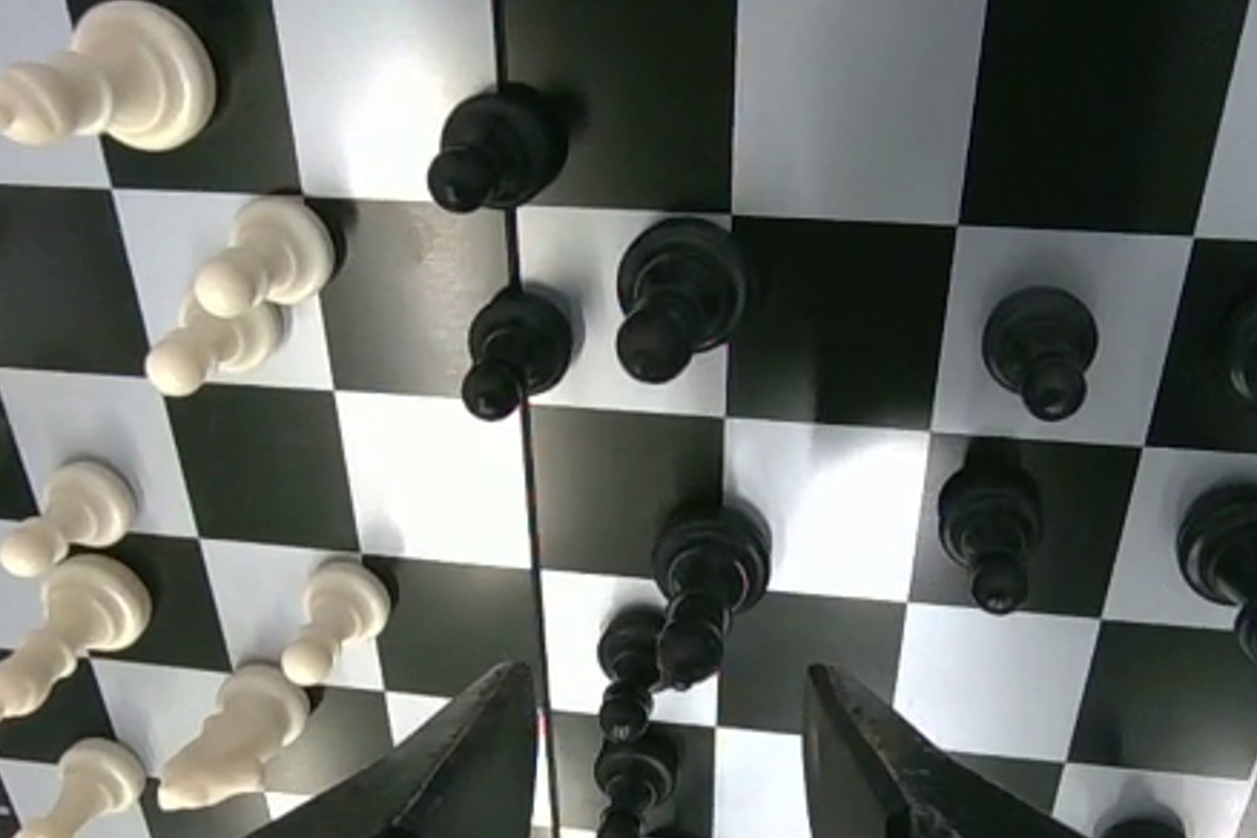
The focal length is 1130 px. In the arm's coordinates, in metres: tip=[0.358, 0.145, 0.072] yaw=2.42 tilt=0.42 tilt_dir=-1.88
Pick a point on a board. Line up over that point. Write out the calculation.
Board: at (1157, 81)
Where the gripper would land: (680, 635)
Offset right in the picture ~ 0.058 m
Offset up in the picture ~ 0.074 m
Picture right, in the arm's axes = (cos(yaw), sin(yaw)) = (cos(2.42), sin(2.42)) = (-0.751, 0.661)
Picture up, in the arm's axes = (-sin(yaw), cos(yaw)) = (-0.661, -0.751)
Move = offset right * picture right + offset up * picture up = 0.058 * (-0.751, 0.661) + 0.074 * (-0.661, -0.751) = (-0.092, -0.017) m
Target = tip + move = (0.358, 0.145) + (-0.092, -0.017) = (0.266, 0.128) m
Length of the move = sqrt((-0.092)**2 + (-0.017)**2) = 0.094 m
Lined up before the move (within 0.02 m)? 0.094 >= 0.02, so no
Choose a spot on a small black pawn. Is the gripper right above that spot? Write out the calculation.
Small black pawn: at (1043, 331)
Where the gripper would land: (680, 635)
Offset right in the picture ~ 0.047 m
Offset up in the picture ~ 0.042 m
Picture right, in the arm's axes = (cos(yaw), sin(yaw)) = (cos(2.42), sin(2.42)) = (-0.751, 0.661)
Picture up, in the arm's axes = (-sin(yaw), cos(yaw)) = (-0.661, -0.751)
Move = offset right * picture right + offset up * picture up = 0.047 * (-0.751, 0.661) + 0.042 * (-0.661, -0.751) = (-0.063, 0.000) m
Target = tip + move = (0.358, 0.145) + (-0.063, 0.000) = (0.295, 0.145) m
Length of the move = sqrt((-0.063)**2 + 0.000**2) = 0.063 m
Lined up (within 0.02 m)? 0.063 >= 0.02, so no
